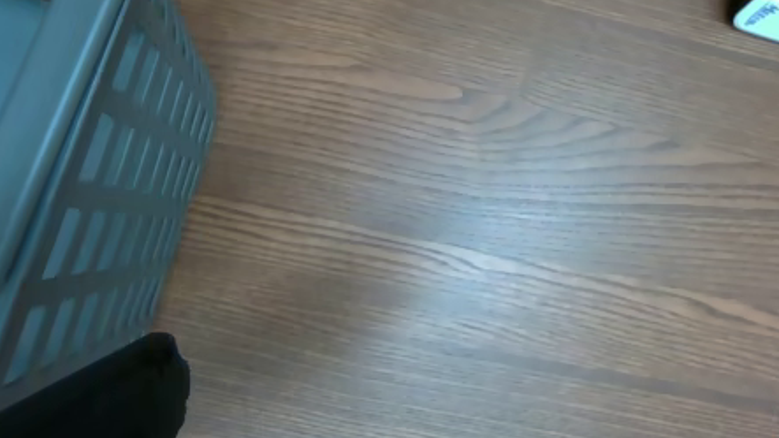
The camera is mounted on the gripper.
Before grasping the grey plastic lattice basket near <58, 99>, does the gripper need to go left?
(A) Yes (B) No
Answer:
A
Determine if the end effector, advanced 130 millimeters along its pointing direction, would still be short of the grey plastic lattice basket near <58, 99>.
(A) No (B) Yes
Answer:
A
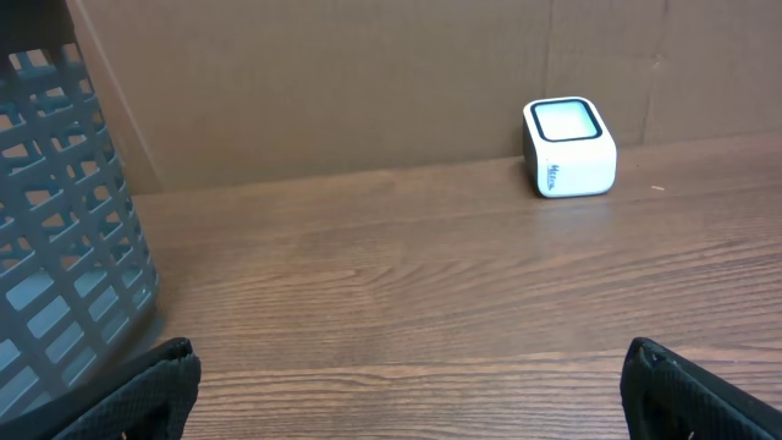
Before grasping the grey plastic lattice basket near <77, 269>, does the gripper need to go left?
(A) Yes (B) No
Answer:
A
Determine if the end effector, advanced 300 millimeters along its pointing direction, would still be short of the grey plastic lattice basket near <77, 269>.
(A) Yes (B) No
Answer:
B
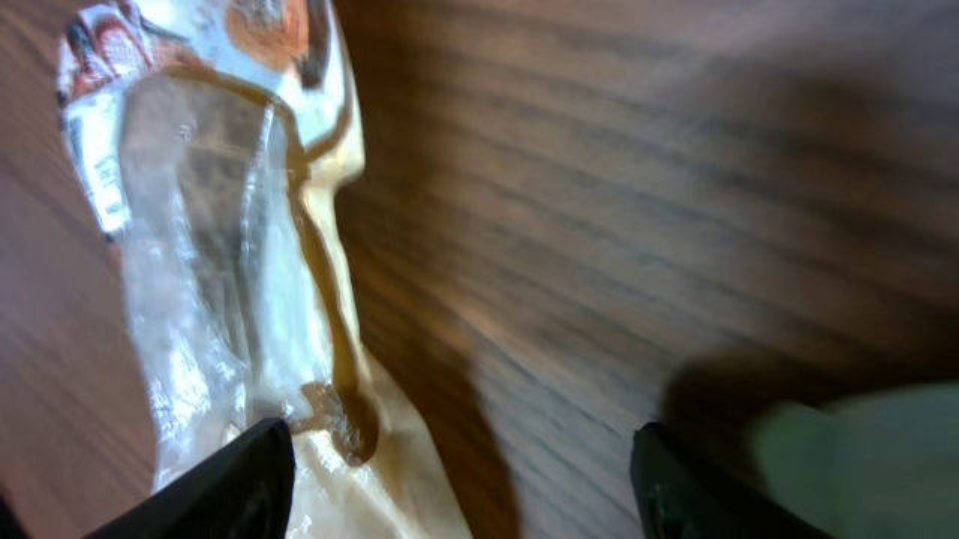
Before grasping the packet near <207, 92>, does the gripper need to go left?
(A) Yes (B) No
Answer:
A
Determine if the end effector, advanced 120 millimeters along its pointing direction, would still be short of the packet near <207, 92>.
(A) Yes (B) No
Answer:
B
